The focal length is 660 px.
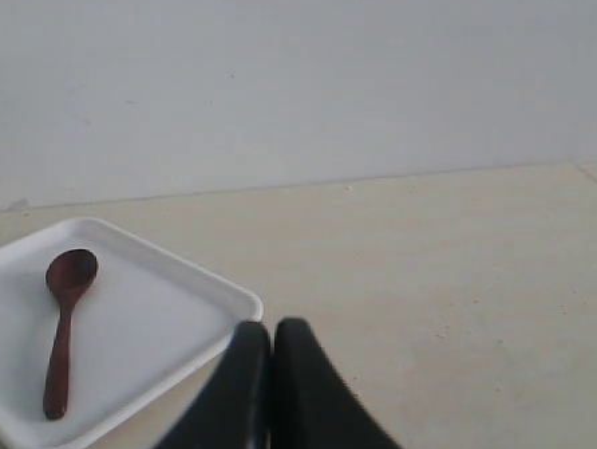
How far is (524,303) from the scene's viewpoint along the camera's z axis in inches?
19.70

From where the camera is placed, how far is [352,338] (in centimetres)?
46.8

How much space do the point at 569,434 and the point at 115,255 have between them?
38.1cm

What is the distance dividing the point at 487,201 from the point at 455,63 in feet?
0.455

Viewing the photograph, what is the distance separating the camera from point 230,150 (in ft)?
2.199

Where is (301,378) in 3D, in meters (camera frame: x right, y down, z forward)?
(0.000, 0.022, 0.095)

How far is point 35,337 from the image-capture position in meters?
0.484

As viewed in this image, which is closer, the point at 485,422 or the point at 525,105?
the point at 485,422

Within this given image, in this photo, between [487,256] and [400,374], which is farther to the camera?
[487,256]

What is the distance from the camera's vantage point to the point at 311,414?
85mm

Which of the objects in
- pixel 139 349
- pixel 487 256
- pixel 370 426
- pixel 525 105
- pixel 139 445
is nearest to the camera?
pixel 370 426

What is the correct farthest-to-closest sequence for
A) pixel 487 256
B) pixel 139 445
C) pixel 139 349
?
1. pixel 487 256
2. pixel 139 349
3. pixel 139 445

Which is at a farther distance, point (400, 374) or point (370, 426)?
point (400, 374)

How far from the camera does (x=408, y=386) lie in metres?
0.425

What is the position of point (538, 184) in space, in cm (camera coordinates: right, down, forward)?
(24.3, -4.1, 67.9)

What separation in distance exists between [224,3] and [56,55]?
0.162 metres

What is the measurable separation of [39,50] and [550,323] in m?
0.488

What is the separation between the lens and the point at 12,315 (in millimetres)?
509

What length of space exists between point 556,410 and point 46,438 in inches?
11.84

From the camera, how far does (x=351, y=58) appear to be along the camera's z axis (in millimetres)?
634

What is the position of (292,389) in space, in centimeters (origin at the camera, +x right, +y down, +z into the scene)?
(-0.1, 2.3, 9.2)

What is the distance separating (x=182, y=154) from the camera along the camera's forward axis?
66.7 centimetres

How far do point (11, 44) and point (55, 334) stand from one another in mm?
284
